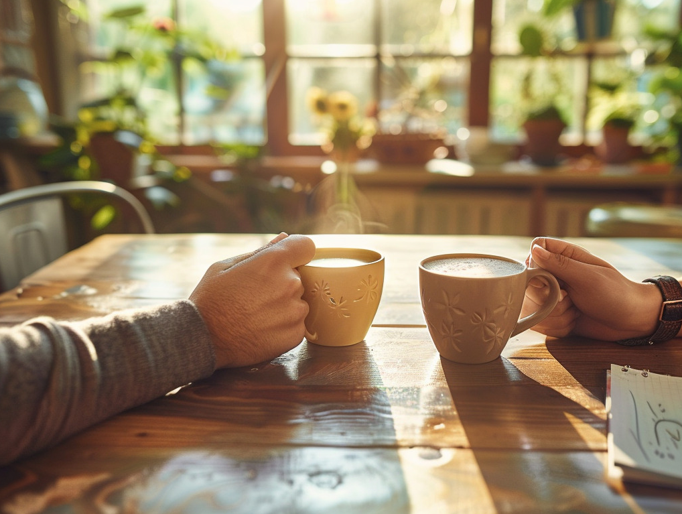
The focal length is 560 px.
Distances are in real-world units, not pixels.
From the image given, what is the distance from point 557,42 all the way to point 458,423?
2.61 meters

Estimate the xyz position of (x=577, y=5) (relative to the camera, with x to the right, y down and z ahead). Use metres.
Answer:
(1.05, -1.11, 2.47)

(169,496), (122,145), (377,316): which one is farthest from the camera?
(122,145)

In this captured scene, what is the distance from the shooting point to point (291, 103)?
2.87 metres

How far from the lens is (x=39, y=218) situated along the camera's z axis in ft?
4.24

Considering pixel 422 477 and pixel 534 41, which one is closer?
pixel 422 477

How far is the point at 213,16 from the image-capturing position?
110 inches

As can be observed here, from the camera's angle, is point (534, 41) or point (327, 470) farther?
point (534, 41)

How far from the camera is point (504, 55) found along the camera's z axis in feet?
8.84

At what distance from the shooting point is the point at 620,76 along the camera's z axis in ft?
8.75

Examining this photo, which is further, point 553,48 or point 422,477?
point 553,48

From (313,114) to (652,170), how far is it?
5.03 ft

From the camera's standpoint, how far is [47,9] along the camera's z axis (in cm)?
285

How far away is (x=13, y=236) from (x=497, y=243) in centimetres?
103

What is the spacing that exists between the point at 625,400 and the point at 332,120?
2117mm

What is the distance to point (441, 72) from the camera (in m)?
2.75

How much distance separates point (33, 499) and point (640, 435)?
495 mm

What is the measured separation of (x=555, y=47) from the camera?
266 centimetres

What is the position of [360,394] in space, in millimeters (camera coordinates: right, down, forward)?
(21, 142, 577)

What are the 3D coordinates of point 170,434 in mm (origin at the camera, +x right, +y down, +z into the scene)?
(-154, 161, 509)

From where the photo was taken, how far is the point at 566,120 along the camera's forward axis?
2.48 meters

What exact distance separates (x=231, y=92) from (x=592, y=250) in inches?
86.7

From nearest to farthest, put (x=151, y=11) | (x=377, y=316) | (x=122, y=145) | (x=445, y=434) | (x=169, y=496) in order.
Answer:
(x=169, y=496), (x=445, y=434), (x=377, y=316), (x=122, y=145), (x=151, y=11)
